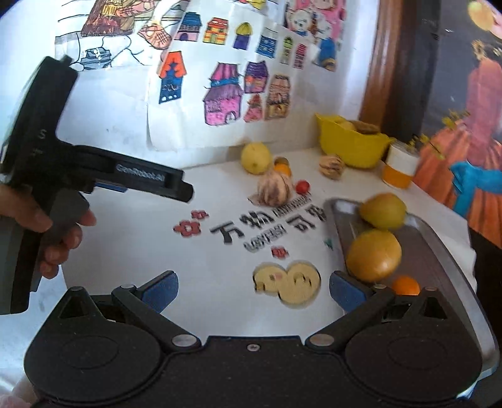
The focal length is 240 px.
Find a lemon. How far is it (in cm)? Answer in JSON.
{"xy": [255, 156], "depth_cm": 38.9}
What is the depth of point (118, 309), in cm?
7.3
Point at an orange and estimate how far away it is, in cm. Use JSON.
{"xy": [405, 285], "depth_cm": 19.2}
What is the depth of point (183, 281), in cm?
19.9
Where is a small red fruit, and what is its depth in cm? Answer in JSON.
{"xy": [302, 186], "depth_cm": 37.2}
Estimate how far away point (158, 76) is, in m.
0.27
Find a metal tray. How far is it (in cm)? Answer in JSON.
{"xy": [427, 261], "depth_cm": 26.6}
